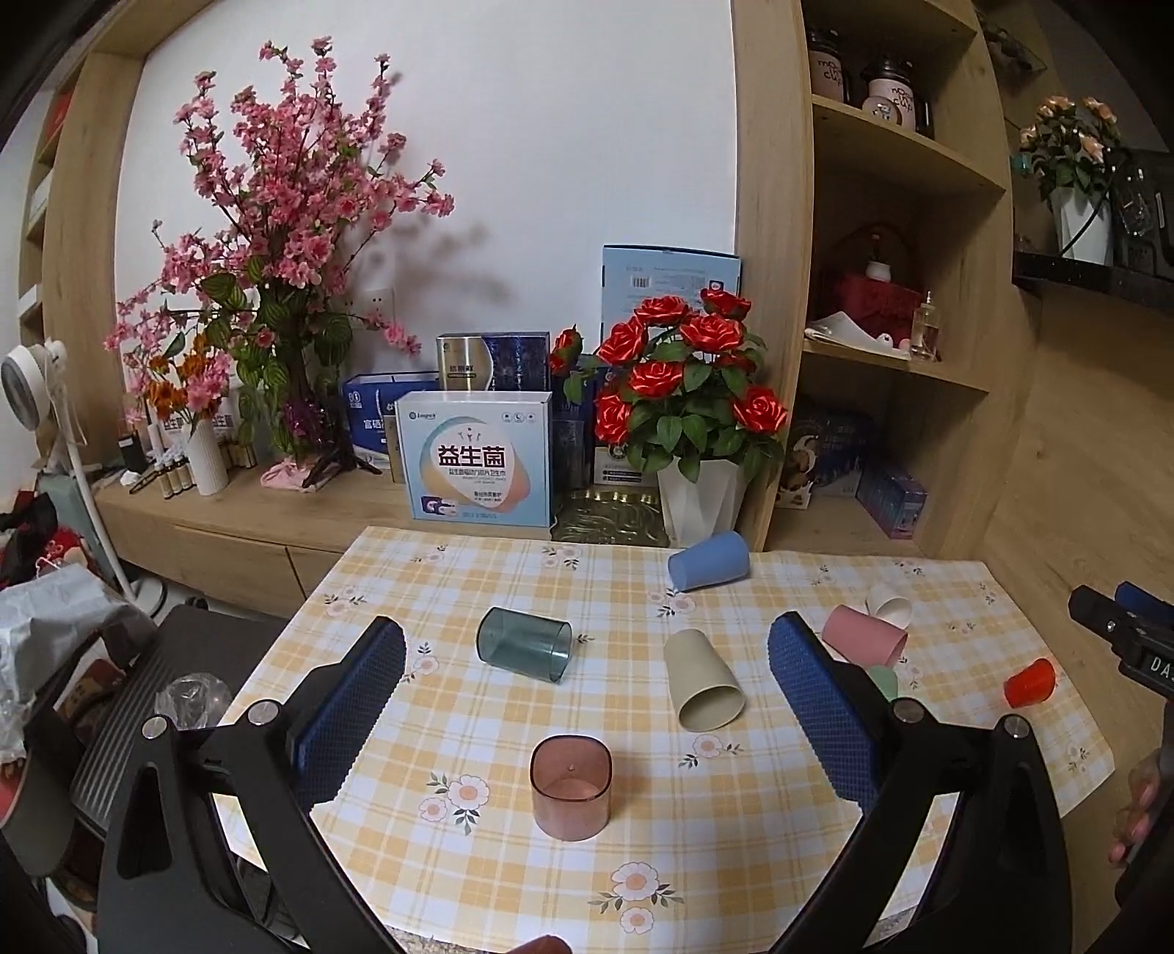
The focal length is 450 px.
[request] From this vantage point, how far off is the green cup located at (523, 643) in inches?
[reply] 18.0 in
[request] Let's figure out how wide the blue cup located at (715, 561) is. Give it in inches.
[reply] 2.6 in
[request] What's the biggest dimension of the blue cup located at (715, 561) in inches?
[reply] 4.8 in
[request] What's the camera's distance to the pink cup located at (866, 641) in inches?
[reply] 17.7 in
